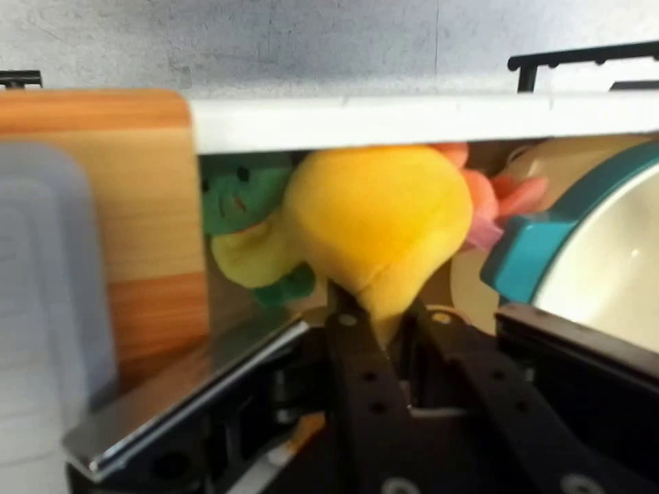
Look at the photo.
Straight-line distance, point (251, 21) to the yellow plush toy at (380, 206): 0.581m.
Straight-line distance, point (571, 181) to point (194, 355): 0.145m.
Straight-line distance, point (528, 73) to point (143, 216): 0.525m.
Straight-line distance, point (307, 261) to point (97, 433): 0.078m.
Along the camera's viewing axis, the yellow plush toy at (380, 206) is 0.134m out.
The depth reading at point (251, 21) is 0.633m.
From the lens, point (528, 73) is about 0.533m away.
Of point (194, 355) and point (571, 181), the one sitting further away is point (571, 181).
